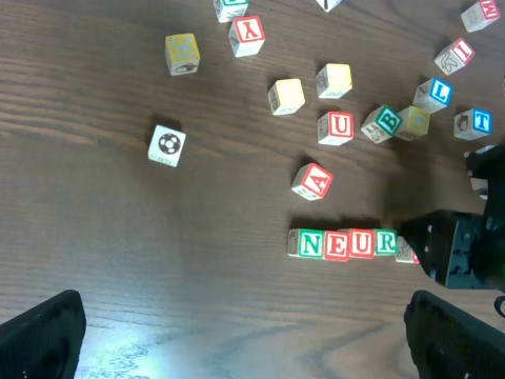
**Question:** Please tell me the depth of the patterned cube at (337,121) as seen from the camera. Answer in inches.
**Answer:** About 15.3 inches.

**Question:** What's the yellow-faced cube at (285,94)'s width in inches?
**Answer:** About 1.4 inches.

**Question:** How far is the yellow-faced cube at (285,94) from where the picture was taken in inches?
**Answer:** About 14.8 inches.

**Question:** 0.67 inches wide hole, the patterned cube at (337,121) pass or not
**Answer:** No.

